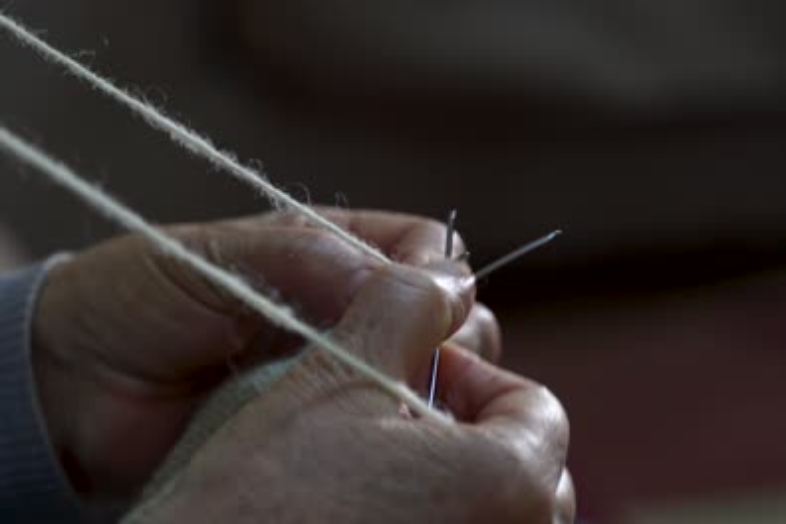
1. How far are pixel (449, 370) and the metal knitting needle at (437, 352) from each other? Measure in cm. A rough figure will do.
1
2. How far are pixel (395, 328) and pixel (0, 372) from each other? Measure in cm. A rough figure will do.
16
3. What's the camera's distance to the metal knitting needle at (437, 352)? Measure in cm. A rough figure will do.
49
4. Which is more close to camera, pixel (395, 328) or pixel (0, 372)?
pixel (395, 328)
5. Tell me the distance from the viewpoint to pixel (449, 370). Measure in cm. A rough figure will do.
50
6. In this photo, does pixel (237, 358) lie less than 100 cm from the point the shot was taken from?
yes
